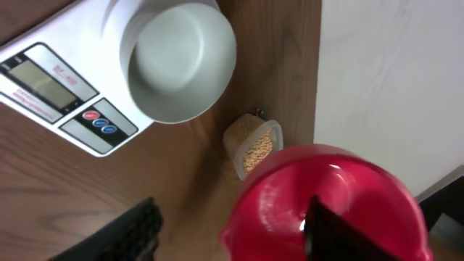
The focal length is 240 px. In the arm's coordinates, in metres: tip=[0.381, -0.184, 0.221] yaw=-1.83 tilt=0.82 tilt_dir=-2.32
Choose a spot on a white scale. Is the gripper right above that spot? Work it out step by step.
White scale: pixel (63, 84)
Spot straight below the gripper: (67, 42)
Gap right in the image ≈ -0.019 m
Gap up in the image ≈ -0.036 m
Image right, in the arm's axes = (cos(yaw), sin(yaw)) = (cos(-1.83), sin(-1.83)) = (-0.256, -0.967)
Image up, in the arm's axes = (-sin(yaw), cos(yaw)) = (0.967, -0.256)
Move = gap right * image right + gap up * image up = -0.019 * (-0.256, -0.967) + (-0.036) * (0.967, -0.256) = (-0.030, 0.028) m
Target = tip + move = (0.381, -0.184) + (-0.030, 0.028) = (0.351, -0.156) m
Distance to move = sqrt((-0.030)^2 + 0.028^2) = 0.041 m
Lined up (within 0.02 m)? 0.041 >= 0.02, so no
